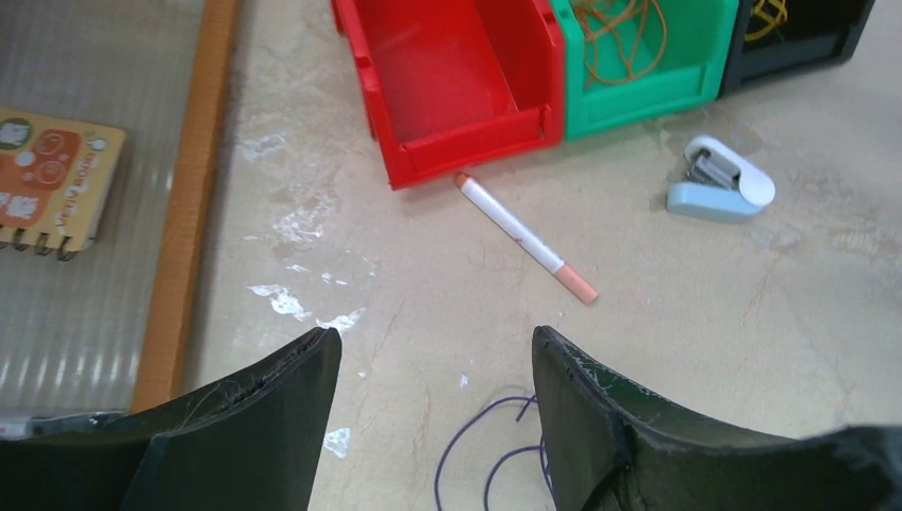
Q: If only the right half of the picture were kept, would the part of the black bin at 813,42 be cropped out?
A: No
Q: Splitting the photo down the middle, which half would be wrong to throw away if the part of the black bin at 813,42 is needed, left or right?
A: Right
